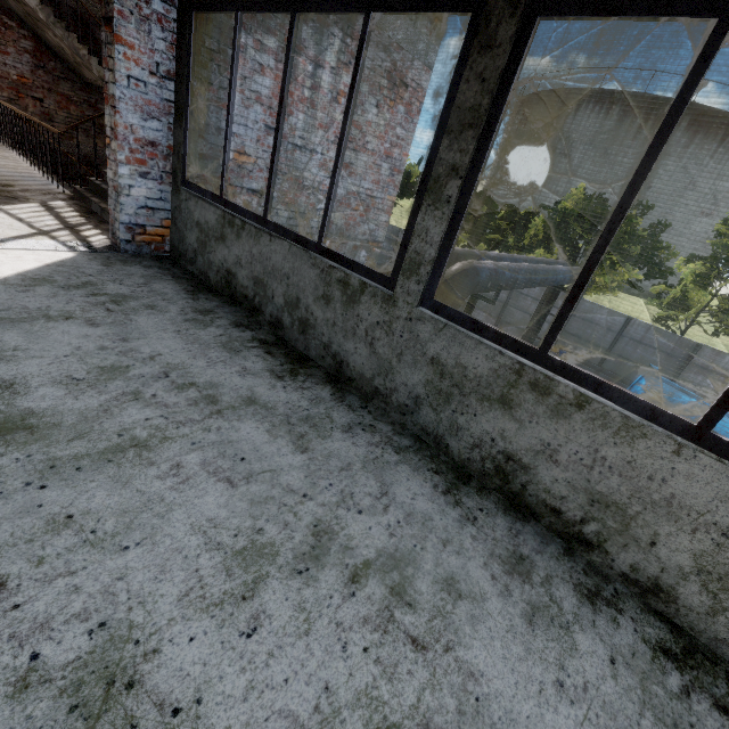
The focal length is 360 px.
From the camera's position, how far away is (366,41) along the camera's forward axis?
2234 mm

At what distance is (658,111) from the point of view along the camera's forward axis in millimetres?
61312

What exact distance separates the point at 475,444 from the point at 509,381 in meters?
0.47

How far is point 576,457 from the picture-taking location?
6.20ft

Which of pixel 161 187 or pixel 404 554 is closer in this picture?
pixel 404 554

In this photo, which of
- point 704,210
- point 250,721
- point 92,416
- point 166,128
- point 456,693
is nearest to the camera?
point 250,721

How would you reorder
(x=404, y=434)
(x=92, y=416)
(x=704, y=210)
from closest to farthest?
(x=92, y=416), (x=404, y=434), (x=704, y=210)

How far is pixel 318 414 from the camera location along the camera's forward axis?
7.95 feet

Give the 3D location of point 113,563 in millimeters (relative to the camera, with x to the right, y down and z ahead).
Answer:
(-904, 715, 1312)

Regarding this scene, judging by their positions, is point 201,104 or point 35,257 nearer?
point 35,257

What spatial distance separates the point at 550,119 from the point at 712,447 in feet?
304

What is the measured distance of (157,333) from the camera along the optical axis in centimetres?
276

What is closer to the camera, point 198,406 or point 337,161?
point 198,406

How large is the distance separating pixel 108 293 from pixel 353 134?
4215 mm

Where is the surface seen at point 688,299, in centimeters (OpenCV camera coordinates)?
(1805, -365, 2030)

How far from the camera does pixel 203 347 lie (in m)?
2.75

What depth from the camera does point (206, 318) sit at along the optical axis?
3195mm

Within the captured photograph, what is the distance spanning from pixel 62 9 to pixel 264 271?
494 inches

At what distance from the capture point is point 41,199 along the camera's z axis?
16.0 ft

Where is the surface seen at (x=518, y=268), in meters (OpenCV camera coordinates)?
(3.24, -2.02, 7.66)

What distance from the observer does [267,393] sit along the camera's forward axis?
8.09 feet

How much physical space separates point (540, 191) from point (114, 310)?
88.1 meters

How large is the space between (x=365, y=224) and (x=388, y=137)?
4.64 ft
